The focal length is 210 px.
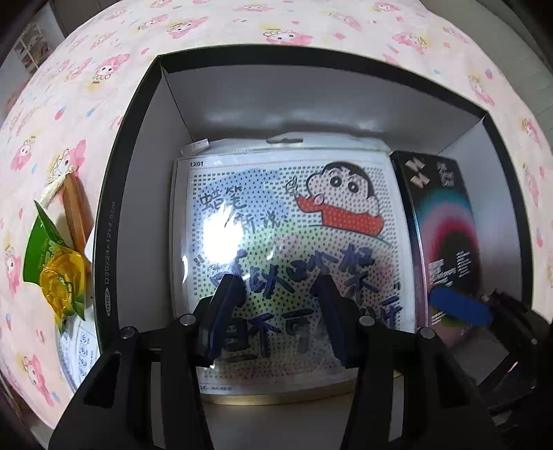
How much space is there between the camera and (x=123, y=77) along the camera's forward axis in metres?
0.276

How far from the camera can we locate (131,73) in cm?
27.8

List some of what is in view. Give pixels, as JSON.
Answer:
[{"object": "cartoon pack", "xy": [290, 221]}, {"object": "box", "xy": [138, 145]}]
